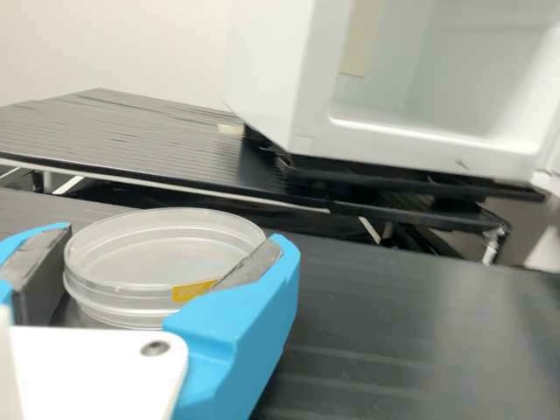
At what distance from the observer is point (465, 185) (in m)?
0.39

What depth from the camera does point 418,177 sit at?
385mm

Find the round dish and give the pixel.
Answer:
(162,248)

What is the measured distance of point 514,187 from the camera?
39.6cm
